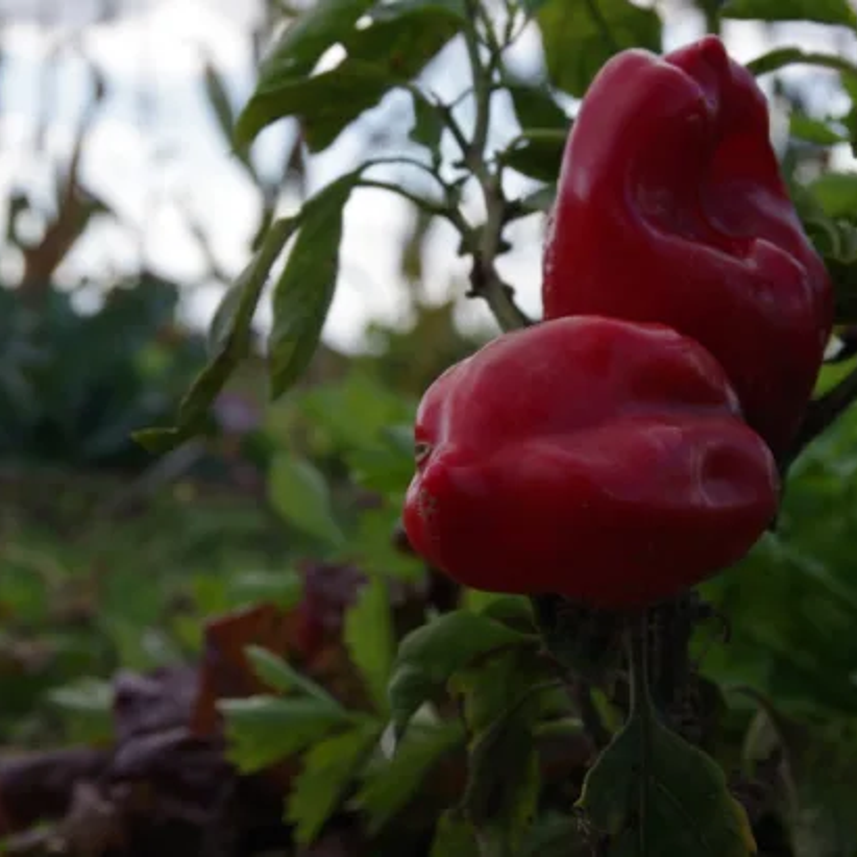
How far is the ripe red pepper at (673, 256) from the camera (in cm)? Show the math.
Edge pixels: (621, 53), (780, 454)
True span ≈ 13.2 cm
Apparent span = √((780 − 621)² + (454 − 53)²) = 431 px
Focal length ≈ 1450 px
Distance from the camera = focal length × true span ÷ apparent span = 1450 × 13.2 ÷ 431 = 44.4 cm
